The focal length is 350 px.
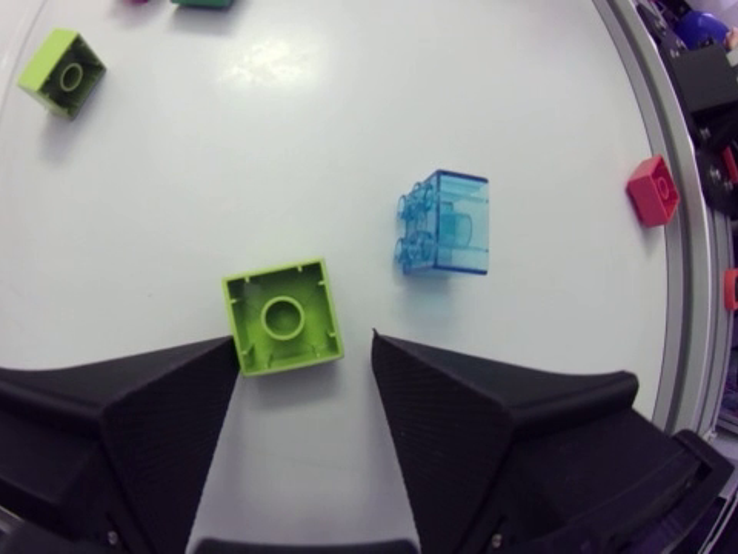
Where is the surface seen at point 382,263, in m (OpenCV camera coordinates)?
(0.005, -0.005, 0.130)

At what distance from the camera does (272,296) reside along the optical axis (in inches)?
4.25

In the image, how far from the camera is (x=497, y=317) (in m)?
0.141

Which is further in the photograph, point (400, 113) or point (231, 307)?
point (400, 113)

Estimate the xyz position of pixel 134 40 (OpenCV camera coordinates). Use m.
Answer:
(-0.107, -0.113, 0.109)

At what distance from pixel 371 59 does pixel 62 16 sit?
0.186m

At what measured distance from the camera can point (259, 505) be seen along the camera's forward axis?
0.384ft

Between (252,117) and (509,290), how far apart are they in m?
0.128

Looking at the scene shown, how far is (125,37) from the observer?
10.8cm

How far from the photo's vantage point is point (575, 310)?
152 mm

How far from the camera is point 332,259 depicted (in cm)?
12.6

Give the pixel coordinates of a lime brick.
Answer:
(282,314)

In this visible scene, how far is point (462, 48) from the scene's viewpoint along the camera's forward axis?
0.144 metres

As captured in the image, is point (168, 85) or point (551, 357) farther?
point (551, 357)

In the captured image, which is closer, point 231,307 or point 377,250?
point 231,307

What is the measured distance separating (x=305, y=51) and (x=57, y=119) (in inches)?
4.83

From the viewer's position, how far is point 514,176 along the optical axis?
14.6 cm

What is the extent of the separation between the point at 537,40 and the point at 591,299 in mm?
150
